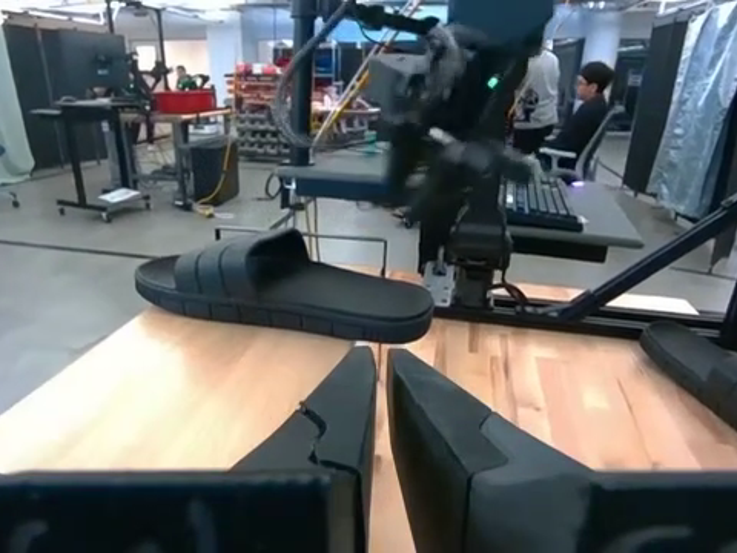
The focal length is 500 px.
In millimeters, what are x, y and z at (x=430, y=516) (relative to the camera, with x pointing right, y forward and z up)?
(9, 75, -36)

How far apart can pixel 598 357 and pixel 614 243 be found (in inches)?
17.76

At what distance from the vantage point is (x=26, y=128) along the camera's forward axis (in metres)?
4.499

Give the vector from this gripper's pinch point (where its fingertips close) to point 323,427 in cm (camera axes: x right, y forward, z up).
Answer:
(-0.9, -4.1, -0.1)

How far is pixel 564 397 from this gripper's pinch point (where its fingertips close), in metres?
0.589

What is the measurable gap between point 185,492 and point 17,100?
5610mm

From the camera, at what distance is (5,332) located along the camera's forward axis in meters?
2.181

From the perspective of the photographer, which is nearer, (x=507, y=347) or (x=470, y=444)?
(x=470, y=444)

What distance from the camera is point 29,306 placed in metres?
2.410

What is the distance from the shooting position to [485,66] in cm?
38.3

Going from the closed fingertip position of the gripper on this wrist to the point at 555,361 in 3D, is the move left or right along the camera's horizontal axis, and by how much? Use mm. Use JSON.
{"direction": "right", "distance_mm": 254}

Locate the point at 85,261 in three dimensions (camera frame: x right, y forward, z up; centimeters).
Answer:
(-173.2, 291.7, 8.9)

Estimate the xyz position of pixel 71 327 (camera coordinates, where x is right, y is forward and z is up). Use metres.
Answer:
(-1.401, 2.241, -0.243)

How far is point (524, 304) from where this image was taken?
2.742 ft

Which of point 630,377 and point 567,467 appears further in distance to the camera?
point 630,377

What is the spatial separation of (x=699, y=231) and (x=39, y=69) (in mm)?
5504

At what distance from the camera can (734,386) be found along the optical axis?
1.885ft

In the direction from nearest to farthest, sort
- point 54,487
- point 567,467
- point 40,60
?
point 54,487 → point 567,467 → point 40,60

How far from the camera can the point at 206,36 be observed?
14.830 feet

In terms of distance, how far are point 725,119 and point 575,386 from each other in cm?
355.0

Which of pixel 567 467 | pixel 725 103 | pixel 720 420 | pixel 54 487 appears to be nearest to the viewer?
pixel 54 487

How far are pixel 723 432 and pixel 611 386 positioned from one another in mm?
121

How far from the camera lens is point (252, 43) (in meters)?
4.494

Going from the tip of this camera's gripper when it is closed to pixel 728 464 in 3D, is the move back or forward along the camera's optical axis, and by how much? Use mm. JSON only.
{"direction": "forward", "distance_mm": 421}

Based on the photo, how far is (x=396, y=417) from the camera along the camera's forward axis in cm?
9.1

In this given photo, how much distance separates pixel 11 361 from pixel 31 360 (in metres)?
0.086
